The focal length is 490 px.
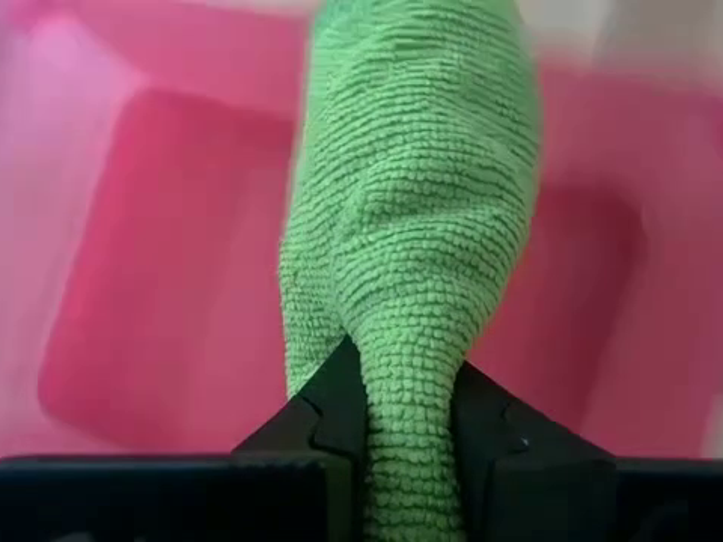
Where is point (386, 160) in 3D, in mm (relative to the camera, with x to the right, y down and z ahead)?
(5, -21, 94)

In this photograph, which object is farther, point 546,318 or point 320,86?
point 546,318

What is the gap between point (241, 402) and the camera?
0.199 meters

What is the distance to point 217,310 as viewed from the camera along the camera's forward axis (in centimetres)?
20.5

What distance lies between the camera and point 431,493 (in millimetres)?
71

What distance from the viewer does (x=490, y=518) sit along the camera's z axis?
0.064 meters

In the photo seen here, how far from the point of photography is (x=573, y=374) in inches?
6.67

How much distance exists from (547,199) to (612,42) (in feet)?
0.196

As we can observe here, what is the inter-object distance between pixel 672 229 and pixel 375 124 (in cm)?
12.3

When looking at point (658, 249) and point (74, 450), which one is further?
point (74, 450)

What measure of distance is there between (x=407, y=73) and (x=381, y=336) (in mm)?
56

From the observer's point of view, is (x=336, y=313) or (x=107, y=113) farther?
(x=107, y=113)

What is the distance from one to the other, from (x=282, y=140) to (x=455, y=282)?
139 mm

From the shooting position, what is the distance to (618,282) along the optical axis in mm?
168

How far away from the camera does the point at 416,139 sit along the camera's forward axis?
3.71 inches

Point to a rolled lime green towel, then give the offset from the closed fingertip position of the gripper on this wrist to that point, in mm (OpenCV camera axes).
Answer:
[413,196], offset (1, -34, -19)

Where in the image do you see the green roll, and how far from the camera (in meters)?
[399, 375], 0.077 meters

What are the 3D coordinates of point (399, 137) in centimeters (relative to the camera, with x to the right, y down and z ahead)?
(0.7, -2.6, 9.5)

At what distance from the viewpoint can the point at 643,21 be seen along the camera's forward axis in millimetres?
171
